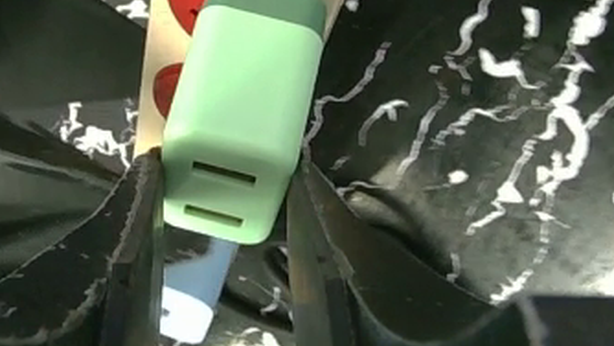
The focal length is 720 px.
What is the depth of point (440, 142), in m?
0.29
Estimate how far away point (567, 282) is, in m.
0.27
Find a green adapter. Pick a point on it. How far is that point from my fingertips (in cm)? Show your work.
Where the fingertips would meet: pixel (228, 173), depth ≈ 14.9 cm
Green adapter: pixel (236, 122), depth ≈ 13.4 cm
Ahead = object depth − fingertip depth = 13.4 − 14.9 = -1.5 cm
Right of the fingertips ≈ 0.2 cm
Down from the fingertips ≈ -1.1 cm
Total distance = √(ahead² + right² + down²) = √((-1.5)² + 0.2² + (-1.1)²) = 1.9 cm
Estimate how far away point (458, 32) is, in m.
0.28
